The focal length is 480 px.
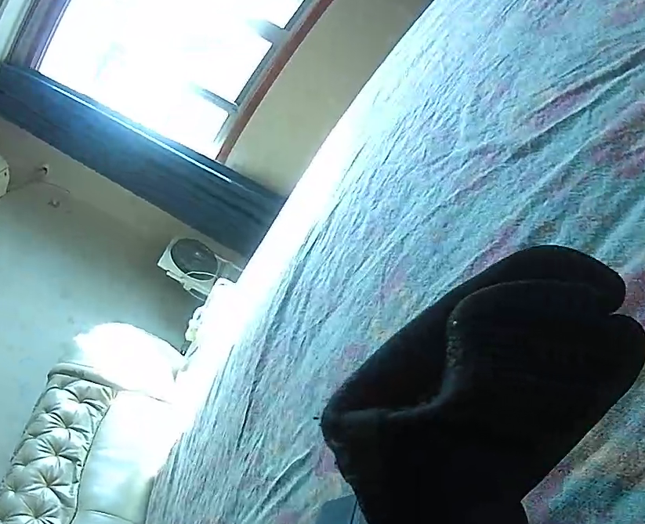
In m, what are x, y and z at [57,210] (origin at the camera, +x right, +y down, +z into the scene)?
(-1.905, -0.427, 3.078)

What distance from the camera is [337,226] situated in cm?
81.2

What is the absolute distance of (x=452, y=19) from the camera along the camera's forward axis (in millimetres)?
952

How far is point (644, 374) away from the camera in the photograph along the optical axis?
0.578 ft

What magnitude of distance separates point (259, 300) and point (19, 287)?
6.589ft

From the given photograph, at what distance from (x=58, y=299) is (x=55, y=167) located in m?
1.25

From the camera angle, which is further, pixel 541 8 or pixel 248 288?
pixel 248 288

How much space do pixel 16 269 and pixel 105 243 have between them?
72.1 centimetres

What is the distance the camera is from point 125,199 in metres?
3.26

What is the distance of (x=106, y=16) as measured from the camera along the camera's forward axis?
2.89 m

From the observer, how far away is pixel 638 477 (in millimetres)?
153

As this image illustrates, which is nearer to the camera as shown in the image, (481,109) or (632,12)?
(632,12)

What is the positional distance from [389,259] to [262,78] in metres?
2.85

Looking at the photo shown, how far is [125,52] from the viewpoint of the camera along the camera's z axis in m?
3.01

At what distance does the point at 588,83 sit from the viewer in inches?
13.11

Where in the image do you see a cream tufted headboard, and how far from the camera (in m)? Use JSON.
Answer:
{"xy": [28, 521], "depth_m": 1.243}

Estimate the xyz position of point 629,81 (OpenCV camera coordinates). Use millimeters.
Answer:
(212, -143, 284)

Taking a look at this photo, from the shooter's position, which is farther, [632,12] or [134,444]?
[134,444]

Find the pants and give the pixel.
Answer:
[490, 370]
